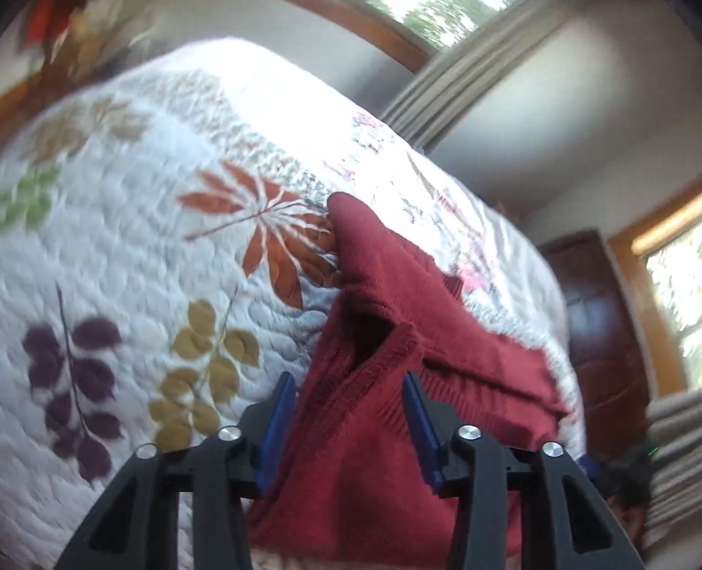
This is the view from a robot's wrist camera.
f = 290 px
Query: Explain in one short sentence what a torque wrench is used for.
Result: A torque wrench tightens bolts to a set torque.
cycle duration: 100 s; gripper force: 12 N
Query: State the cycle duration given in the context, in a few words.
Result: 100 s
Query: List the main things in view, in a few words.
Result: Red garment, leaf-patterned quilt, windows, curtains, gripper jaws
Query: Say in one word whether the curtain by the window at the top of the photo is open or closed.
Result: Open
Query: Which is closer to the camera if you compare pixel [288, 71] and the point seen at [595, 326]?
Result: pixel [288, 71]
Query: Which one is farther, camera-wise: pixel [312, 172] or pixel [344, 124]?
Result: pixel [344, 124]
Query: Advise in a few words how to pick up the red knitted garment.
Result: Pinch a fabric fold and lift gently
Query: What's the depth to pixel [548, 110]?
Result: about 48.2 inches
